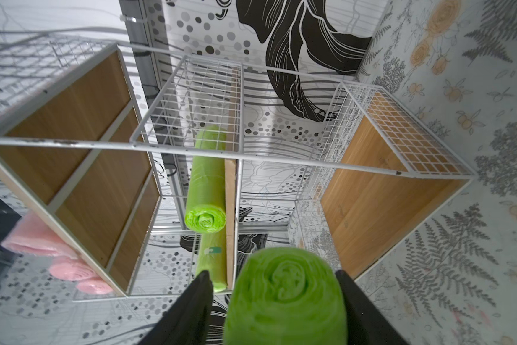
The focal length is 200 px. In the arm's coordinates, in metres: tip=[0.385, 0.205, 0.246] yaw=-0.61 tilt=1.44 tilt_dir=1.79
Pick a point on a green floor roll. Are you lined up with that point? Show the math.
Green floor roll: pixel (287, 308)
Spot straight below the gripper: right of the picture
Gap right in the picture ≈ 0.025 m (measured in the arm's xy plane; from this camera angle, the point appears left of the landing spot)
Gap up in the picture ≈ -0.003 m
Picture right, in the arm's axes = (cos(yaw), sin(yaw)) = (cos(-0.61), sin(-0.61)) = (0.820, -0.573)
Picture up, in the arm's axes = (-sin(yaw), cos(yaw)) = (0.573, 0.820)
Move = gap right × picture right + gap up × picture up = 0.025 × (0.820, -0.573) + (-0.003) × (0.573, 0.820) = (0.019, -0.017) m
Goal = tip + move = (0.385, 0.205) + (0.019, -0.017) = (0.404, 0.188) m
Distance to move = √(0.019² + (-0.017)²) = 0.025 m
Lined up (within 0.02 m)? 0.025 ≥ 0.02, so no
